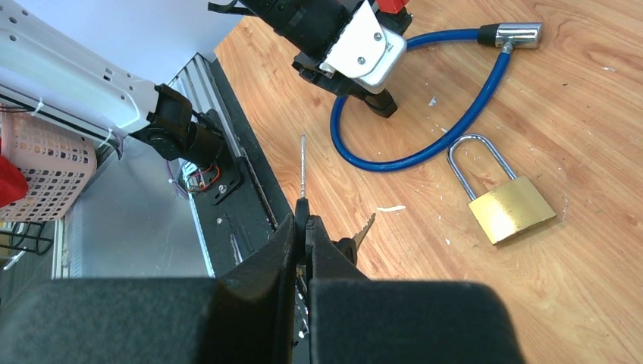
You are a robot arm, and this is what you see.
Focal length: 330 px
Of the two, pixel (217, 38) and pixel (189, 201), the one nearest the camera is pixel (189, 201).
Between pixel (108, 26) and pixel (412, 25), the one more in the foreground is pixel (412, 25).
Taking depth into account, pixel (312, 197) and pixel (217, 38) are 51.9 cm apart.
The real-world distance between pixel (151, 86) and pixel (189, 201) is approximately 20.9 cm.
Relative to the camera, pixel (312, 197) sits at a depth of 43.5 cm.
